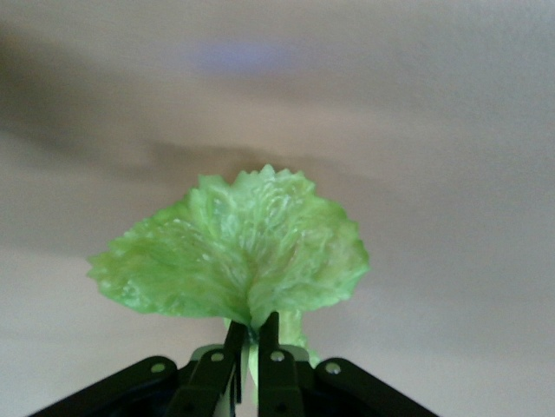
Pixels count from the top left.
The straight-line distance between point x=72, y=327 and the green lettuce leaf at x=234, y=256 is 0.156 m.
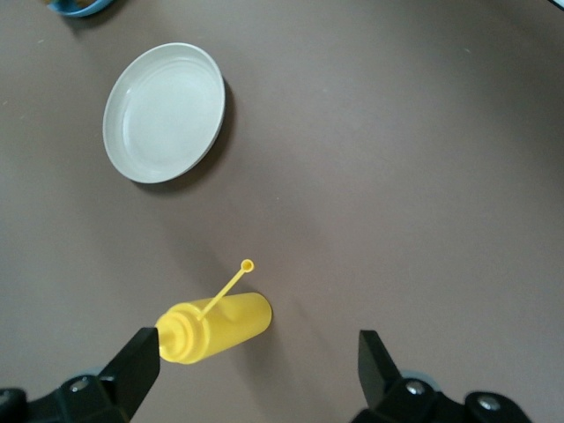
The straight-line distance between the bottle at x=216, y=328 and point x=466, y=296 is 0.238 m.
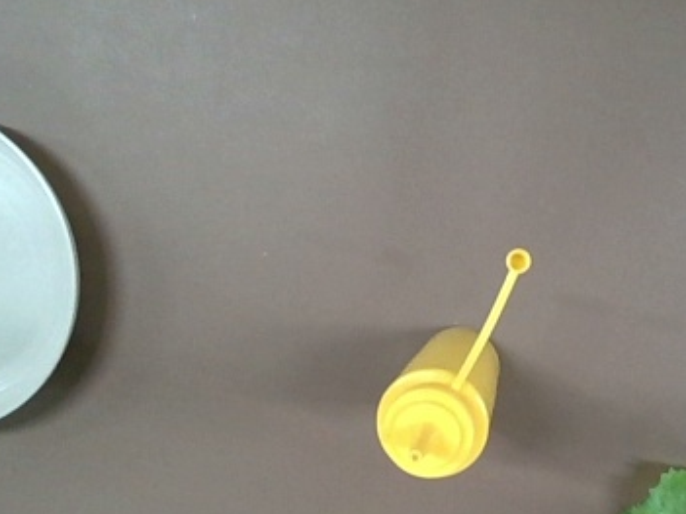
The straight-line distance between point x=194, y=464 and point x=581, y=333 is 0.256 m.
